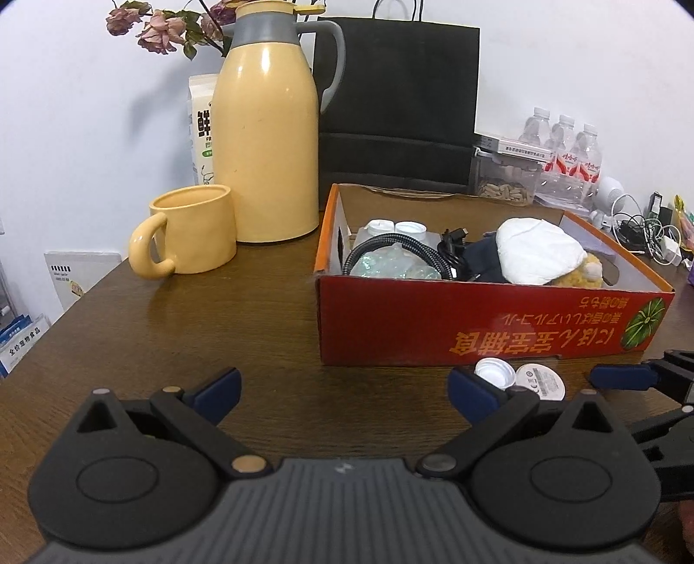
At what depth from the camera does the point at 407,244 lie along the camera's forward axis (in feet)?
0.899

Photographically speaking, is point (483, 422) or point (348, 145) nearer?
point (483, 422)

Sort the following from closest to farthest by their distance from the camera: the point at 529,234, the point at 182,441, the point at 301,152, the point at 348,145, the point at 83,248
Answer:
the point at 182,441, the point at 529,234, the point at 301,152, the point at 348,145, the point at 83,248

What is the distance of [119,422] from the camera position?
2.54 inches

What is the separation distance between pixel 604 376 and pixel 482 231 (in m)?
0.257

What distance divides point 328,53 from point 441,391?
47.5 centimetres

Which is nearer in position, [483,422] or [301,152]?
[483,422]

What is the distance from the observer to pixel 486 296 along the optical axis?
0.585ft

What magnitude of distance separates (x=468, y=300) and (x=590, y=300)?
0.101 meters

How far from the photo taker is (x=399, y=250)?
27.8 cm

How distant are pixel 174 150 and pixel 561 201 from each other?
0.774 meters

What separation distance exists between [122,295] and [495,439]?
0.345 metres

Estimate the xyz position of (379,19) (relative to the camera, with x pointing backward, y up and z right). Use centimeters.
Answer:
(-36.0, 40.7, 5.2)

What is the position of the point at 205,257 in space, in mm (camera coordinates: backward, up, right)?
(-317, 33, -146)

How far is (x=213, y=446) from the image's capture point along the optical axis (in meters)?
0.064

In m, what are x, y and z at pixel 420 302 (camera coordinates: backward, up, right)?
(-0.181, -0.007, 0.044)

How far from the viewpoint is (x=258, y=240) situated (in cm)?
37.7

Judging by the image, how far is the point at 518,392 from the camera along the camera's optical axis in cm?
9.0

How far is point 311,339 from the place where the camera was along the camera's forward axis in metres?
0.238

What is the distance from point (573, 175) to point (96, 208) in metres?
1.114

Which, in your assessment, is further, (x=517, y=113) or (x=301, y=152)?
(x=517, y=113)

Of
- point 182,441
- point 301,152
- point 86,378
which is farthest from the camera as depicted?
point 301,152

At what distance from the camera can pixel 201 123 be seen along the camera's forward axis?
38.7 centimetres
